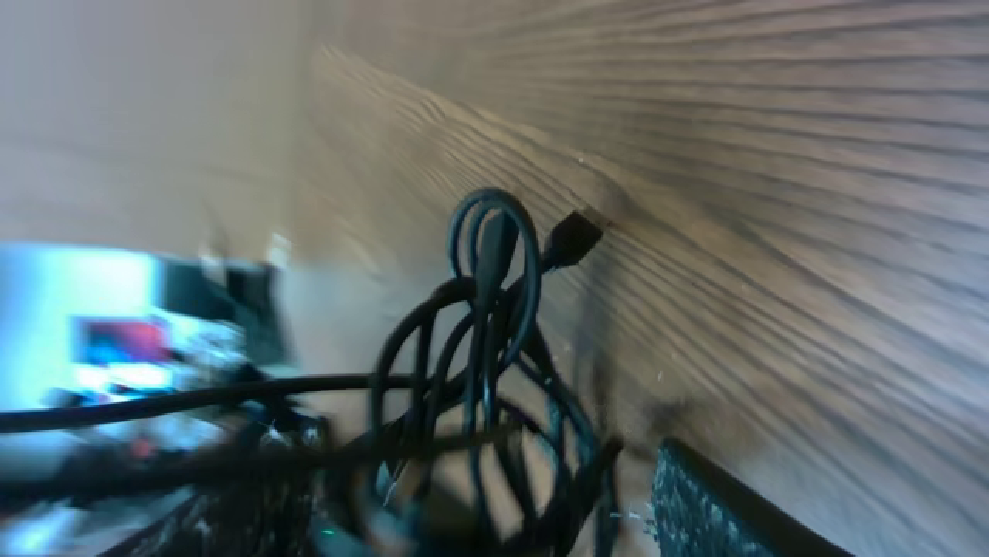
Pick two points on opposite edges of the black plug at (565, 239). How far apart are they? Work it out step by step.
Actual span ≈ 1.9 cm
Edges: (553, 228), (583, 257)
Apparent span = sqrt((583 - 553)^2 + (257 - 228)^2) = 42 px
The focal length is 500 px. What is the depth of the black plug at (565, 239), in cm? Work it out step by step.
Depth = focal length * actual span / apparent span = 500 * 1.9 / 42 = 22.6 cm
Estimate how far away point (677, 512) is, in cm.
8.4
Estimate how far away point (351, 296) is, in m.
0.519
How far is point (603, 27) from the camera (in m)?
0.228
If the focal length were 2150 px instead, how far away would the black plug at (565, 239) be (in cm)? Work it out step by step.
Depth = focal length * actual span / apparent span = 2150 * 1.9 / 42 = 97.3 cm
